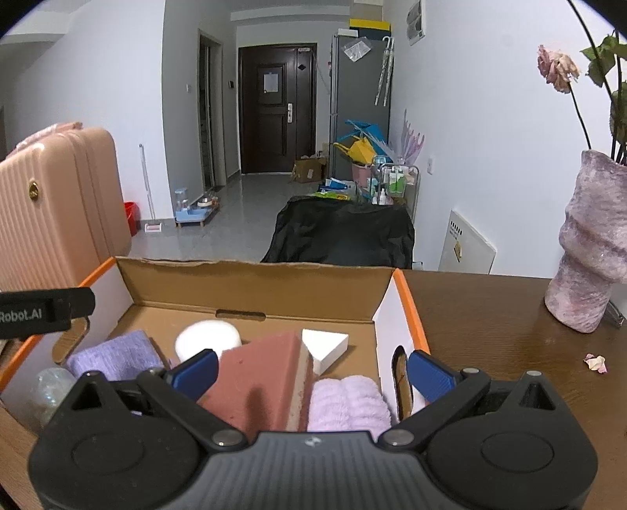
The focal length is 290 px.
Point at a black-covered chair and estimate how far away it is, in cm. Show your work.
Pixel: (341, 232)
Endpoints: (274, 227), (414, 233)
Apparent span = √((414 − 274)² + (233 − 227)²) = 140 px
True span ≈ 50.2 cm
Distance = focal length × true span ÷ apparent span = 290 × 50.2 ÷ 140 = 104.0 cm
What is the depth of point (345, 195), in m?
2.47
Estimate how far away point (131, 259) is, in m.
0.29
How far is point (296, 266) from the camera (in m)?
0.28
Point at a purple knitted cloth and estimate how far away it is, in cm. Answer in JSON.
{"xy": [118, 353], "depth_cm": 20.5}
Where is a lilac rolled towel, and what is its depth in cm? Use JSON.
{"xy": [349, 404], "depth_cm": 17.2}
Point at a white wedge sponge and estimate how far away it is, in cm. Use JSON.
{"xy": [325, 345], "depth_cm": 25.6}
